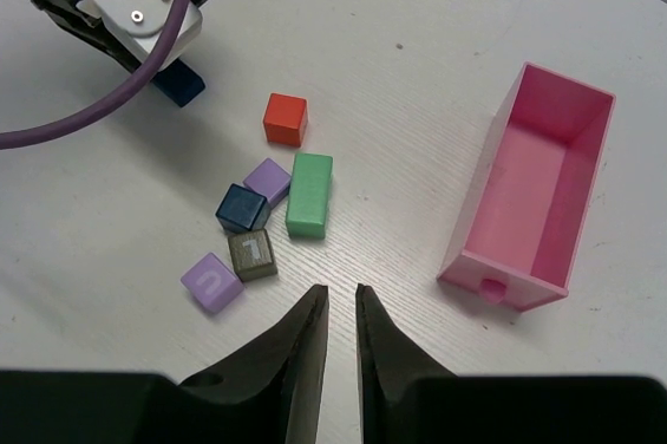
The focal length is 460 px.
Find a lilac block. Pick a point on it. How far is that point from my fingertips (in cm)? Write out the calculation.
Where the fingertips would meet: at (341, 297), depth ≈ 14.9 cm
Lilac block: at (211, 281), depth ≈ 32.6 cm
Ahead = object depth - fingertip depth = 32.6 - 14.9 = 17.7 cm
Right of the fingertips ≈ -9.9 cm
Down from the fingertips ≈ 0.9 cm
Distance = √(ahead² + right² + down²) = √(17.7² + (-9.9)² + 0.9²) = 20.3 cm
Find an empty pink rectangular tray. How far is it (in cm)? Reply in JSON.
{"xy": [533, 191], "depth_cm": 39.4}
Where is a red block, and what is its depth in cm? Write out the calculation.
Location: (285, 118)
Edges: (280, 144), (290, 96)
Size in the image = √((290 - 280)² + (144 - 96)²) = 49 px
Real size ≈ 4.0 cm
Distance from the camera = focal length · real size / size in the image = 460 · 4.0 / 49 = 37.6 cm
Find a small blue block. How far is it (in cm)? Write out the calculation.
Location: (241, 207)
Edges: (222, 202), (265, 223)
Size in the image = √((265 - 222)² + (223 - 202)²) = 48 px
Real size ≈ 3.5 cm
Distance from the camera = focal length · real size / size in the image = 460 · 3.5 / 48 = 33.5 cm
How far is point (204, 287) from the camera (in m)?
0.324
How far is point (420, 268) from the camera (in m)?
0.369
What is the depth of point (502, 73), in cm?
43.0
